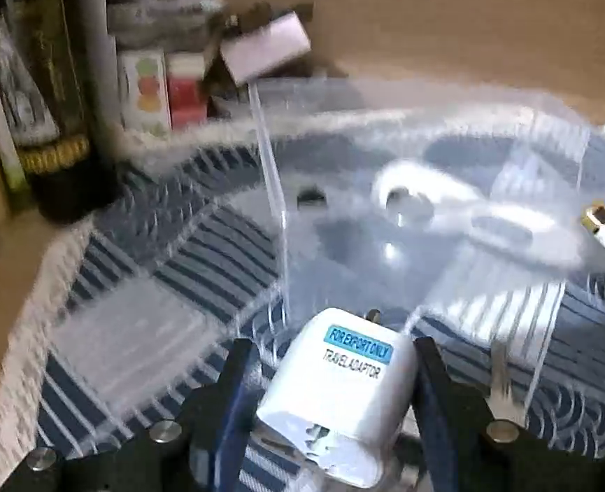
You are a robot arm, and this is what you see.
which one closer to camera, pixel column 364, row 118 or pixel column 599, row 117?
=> pixel column 364, row 118
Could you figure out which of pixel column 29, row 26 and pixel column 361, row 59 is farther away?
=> pixel column 361, row 59
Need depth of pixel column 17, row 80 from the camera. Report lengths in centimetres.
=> 20.9 centimeters
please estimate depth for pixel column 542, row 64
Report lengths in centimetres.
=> 42.4 centimeters
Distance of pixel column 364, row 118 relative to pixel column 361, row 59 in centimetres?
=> 10.0 centimeters
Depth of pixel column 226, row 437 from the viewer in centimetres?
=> 7.9 centimeters
